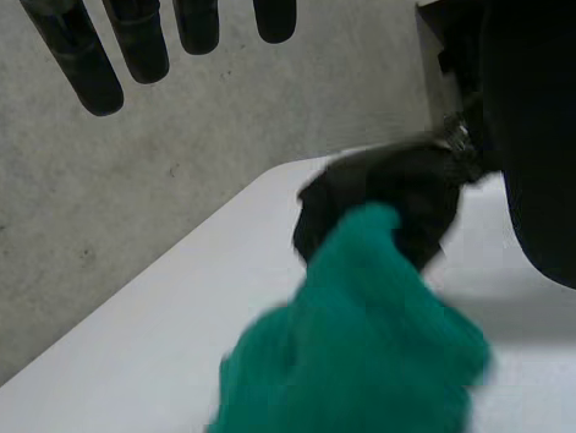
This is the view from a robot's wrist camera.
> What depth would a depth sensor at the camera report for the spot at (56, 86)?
67.6 centimeters.
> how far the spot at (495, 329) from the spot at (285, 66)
84.3 centimeters.
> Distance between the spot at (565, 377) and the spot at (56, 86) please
69.0 centimeters.
